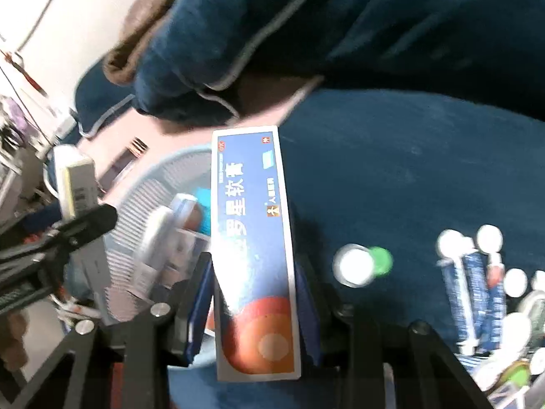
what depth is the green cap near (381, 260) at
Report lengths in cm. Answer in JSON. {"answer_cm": 22.5}
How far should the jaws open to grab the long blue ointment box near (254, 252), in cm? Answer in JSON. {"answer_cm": 3.8}
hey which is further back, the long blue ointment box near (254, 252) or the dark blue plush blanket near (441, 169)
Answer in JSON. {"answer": "dark blue plush blanket"}
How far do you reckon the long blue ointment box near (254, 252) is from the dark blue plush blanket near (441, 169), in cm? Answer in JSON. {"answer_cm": 27.4}
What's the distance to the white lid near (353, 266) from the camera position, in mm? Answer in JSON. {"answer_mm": 235}
